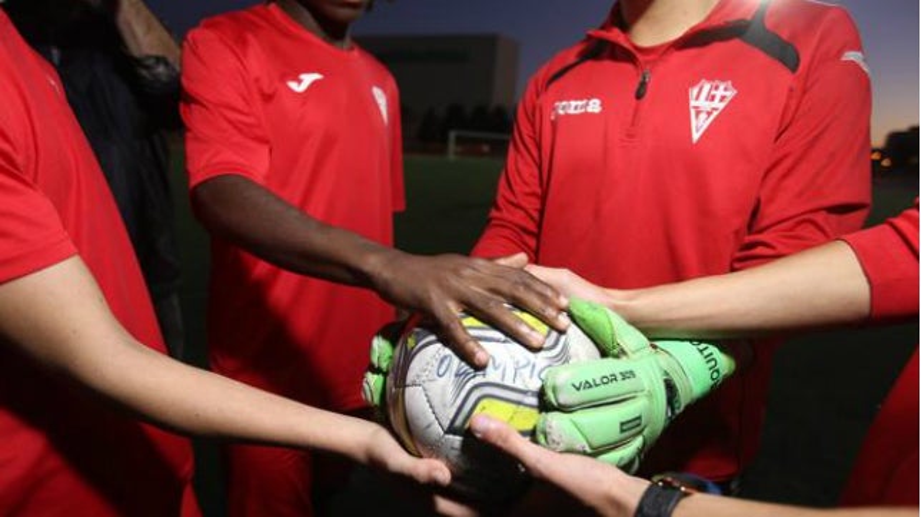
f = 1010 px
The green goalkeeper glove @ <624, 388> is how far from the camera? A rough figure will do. 99 centimeters.
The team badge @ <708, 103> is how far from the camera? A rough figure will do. 122 centimeters.
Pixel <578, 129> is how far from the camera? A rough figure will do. 131 centimeters.
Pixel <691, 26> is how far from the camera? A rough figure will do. 128 centimeters.
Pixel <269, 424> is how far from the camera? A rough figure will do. 101 centimeters.
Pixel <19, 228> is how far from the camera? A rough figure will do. 90 centimeters.
